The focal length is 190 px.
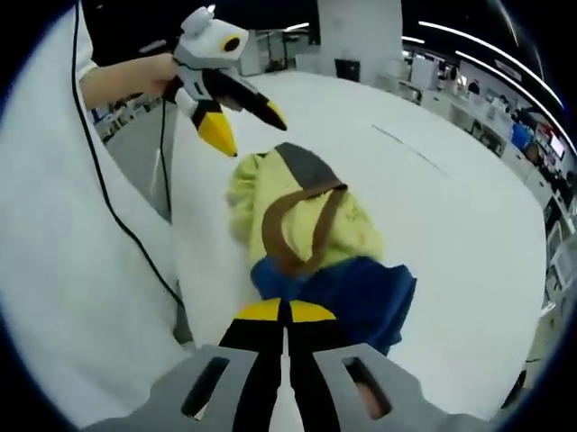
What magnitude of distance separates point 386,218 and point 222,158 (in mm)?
356

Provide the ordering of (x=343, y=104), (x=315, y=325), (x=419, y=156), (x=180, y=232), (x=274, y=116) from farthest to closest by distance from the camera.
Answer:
1. (x=343, y=104)
2. (x=419, y=156)
3. (x=180, y=232)
4. (x=274, y=116)
5. (x=315, y=325)

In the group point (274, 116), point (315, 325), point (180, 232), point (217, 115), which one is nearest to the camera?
point (315, 325)

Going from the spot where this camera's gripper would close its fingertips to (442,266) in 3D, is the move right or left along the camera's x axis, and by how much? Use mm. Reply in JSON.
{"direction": "right", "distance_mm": 208}

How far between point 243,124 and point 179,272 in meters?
0.48

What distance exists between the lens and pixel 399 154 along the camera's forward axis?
0.38 metres

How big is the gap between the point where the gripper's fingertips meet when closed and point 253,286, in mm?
99

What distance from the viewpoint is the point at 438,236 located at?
22.7 centimetres

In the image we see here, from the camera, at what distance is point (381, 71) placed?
191.2 cm

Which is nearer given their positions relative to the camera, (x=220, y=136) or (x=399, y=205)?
(x=220, y=136)

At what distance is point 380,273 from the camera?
15.0cm

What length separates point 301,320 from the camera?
0.267 feet

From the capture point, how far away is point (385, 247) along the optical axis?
228 millimetres

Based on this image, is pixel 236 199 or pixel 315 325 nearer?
pixel 315 325

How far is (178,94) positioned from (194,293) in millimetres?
230

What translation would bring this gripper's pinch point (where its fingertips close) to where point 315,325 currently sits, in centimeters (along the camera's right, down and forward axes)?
(0.3, -0.6, -5.1)

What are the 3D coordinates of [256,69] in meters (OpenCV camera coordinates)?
(-1.018, -5.177, 5.210)

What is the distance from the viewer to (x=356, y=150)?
0.39 meters

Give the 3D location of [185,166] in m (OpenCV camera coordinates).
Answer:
(-0.243, -0.124, 0.408)

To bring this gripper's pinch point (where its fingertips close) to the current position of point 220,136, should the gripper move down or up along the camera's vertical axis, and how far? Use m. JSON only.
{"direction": "up", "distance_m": 0.129}

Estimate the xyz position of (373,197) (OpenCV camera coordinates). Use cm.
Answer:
(14.5, -3.2, 29.0)

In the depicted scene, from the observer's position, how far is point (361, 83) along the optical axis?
7.132 ft

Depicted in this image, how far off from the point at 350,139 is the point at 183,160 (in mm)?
424

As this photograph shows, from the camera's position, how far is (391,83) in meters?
2.07

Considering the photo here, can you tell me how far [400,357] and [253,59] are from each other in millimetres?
7411

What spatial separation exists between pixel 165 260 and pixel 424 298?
13.88 inches

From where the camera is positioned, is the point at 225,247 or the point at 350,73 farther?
the point at 350,73
